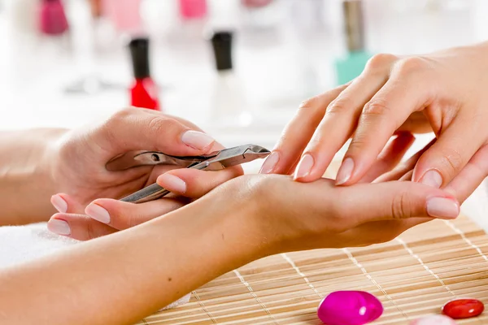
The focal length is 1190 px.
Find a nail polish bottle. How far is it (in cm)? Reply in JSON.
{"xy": [227, 85], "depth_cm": 99.2}
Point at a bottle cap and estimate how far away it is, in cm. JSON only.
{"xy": [140, 56], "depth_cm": 95.5}
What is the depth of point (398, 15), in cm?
103.4
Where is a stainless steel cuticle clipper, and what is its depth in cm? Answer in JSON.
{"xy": [182, 161], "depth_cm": 66.5}
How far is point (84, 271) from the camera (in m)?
0.57
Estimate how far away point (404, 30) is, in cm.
103.6
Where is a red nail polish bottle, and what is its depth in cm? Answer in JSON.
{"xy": [142, 76], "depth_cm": 96.1}
